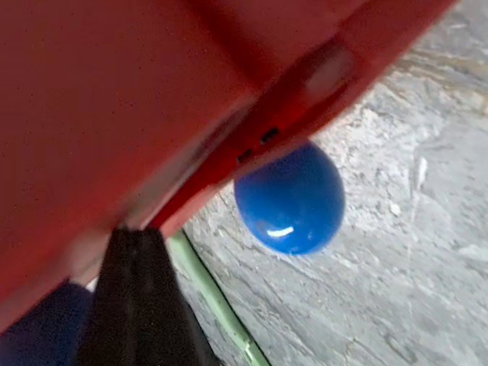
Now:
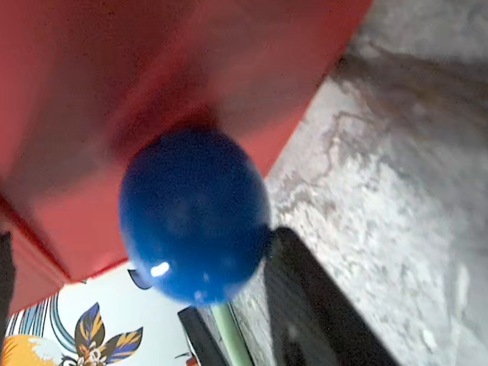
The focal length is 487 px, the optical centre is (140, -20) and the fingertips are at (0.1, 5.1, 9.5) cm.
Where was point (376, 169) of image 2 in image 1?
[360, 113]
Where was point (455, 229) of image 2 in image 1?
[419, 139]
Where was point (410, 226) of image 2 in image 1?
[385, 143]
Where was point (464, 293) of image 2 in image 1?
[423, 174]
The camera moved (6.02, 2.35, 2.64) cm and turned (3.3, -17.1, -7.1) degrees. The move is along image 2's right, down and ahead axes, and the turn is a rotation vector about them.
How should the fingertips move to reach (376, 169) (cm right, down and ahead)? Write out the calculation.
Match in image 1: (360, 113)
Lens distortion: small
Without the rotation = (360, 113) rotated by (-3.3, 17.1, 7.1) degrees = (550, 219)
Disparity in x = 550 - 376 = 174 px
Pixels from centre = 550 - 140 = 410 px
Depth = (focal length * move right - pixels from centre * move ahead) / disparity = (487 * 6.02 - 410 * 2.64) / 174 = (2931.74 - 1082.4) / 174 = 1849.34 / 174 = 10.6 cm
Right of the camera ~ 5.2 cm
Down from the camera ~ 3.8 cm
From the fingertips = (right, down, depth) - fingertips = (5.2, 3.8, 10.6) - (0.1, 5.1, 9.5) = (5.1, -1.3, 1.1) cm
Would the fingertips close on that exact spot? no
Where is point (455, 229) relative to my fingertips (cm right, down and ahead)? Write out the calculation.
Match in image 1: (419, 139)
Lens distortion: small
Without the rotation = (419, 139) rotated by (-3.3, 17.1, 7.1) degrees = (639, 272)
Disparity in x = 639 - 455 = 184 px
Pixels from centre = 639 - 140 = 499 px
Depth = (focal length * move right - pixels from centre * move ahead) / disparity = (487 * 6.02 - 499 * 2.64) / 184 = (2931.74 - 1317.36) / 184 = 1614.38 / 184 = 8.8 cm
Right of the camera ~ 5.7 cm
Down from the camera ~ 4.2 cm
From the fingertips = (right, down, depth) - fingertips = (5.7, 4.2, 8.8) - (0.1, 5.1, 9.5) = (5.6, -0.9, -0.7) cm
Would the fingertips close on that exact spot? no
